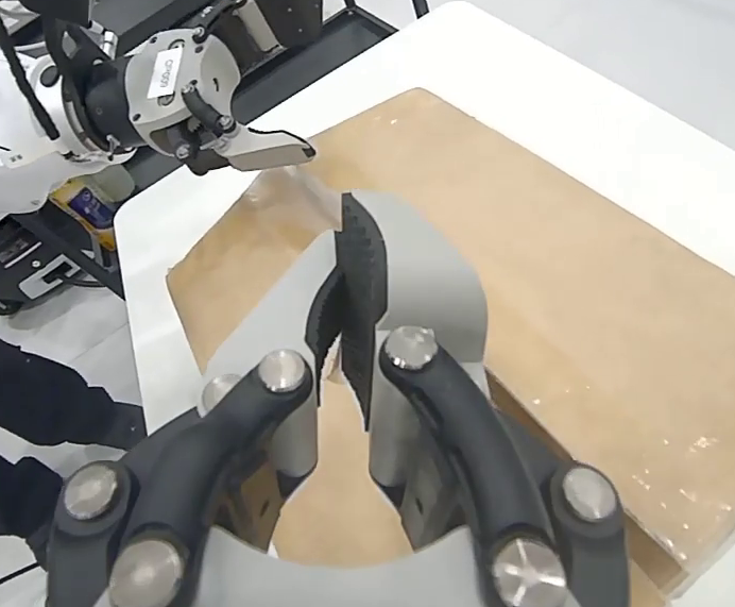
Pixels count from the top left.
The segment joining the point at [609, 329] and the strip at [304, 188] has a length of 8.3 inches.
The point at [620, 173] is at a depth of 18.6 inches.
The strip at [304, 188] is at a depth of 14.1 inches.
The depth of the point at [279, 67] is 45.5 inches.
The point at [206, 312] and the point at [674, 216] differ in depth, and the closer of them is the point at [206, 312].
The point at [75, 517] appears at a camera distance of 2.8 inches.
The distance from the camera to the point at [609, 329] comes out to 9.7 inches.
The camera sees the point at [604, 97] at a depth of 20.5 inches.
